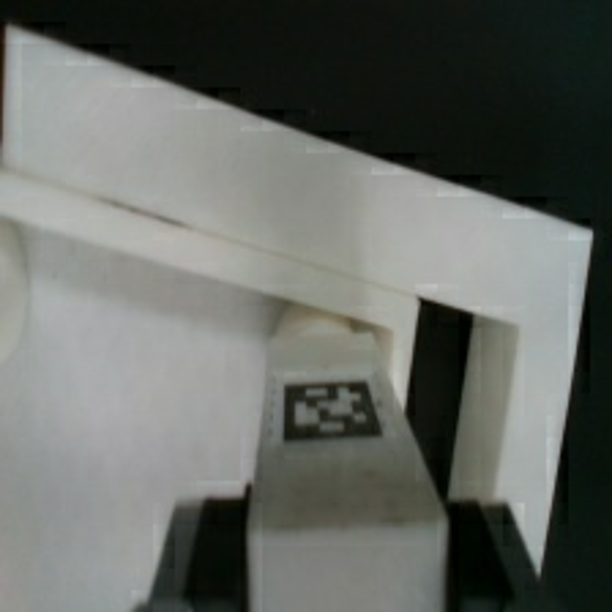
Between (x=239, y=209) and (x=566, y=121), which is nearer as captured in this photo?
(x=239, y=209)

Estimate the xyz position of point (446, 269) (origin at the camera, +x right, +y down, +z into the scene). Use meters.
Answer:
(0.041, -0.005, 0.131)

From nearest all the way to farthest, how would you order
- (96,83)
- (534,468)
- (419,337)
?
(96,83) → (534,468) → (419,337)

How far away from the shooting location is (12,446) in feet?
0.500

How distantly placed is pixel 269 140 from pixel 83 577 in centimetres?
11.7

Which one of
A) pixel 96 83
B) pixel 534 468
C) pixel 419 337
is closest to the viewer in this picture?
pixel 96 83

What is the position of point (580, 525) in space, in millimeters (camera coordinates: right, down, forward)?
(112, 52, 179)

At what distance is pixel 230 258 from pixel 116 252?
0.048m

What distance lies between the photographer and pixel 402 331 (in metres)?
0.131

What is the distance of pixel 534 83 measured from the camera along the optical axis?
0.156 metres

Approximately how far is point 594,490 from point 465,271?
9.7 cm

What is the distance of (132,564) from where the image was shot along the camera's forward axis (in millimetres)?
162

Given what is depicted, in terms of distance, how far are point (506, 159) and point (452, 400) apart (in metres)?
0.054

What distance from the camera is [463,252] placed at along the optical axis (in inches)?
5.14

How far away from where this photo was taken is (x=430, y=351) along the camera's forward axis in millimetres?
165

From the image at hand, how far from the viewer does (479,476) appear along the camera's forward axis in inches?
6.05

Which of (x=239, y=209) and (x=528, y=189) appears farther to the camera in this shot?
(x=528, y=189)

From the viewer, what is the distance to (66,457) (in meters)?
0.155

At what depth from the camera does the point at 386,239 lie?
128 millimetres

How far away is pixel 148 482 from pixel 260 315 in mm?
54

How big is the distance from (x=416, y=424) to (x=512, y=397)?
3.8 centimetres

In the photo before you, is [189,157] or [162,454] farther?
[162,454]

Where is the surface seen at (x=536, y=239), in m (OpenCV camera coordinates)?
(0.069, -0.011, 0.132)
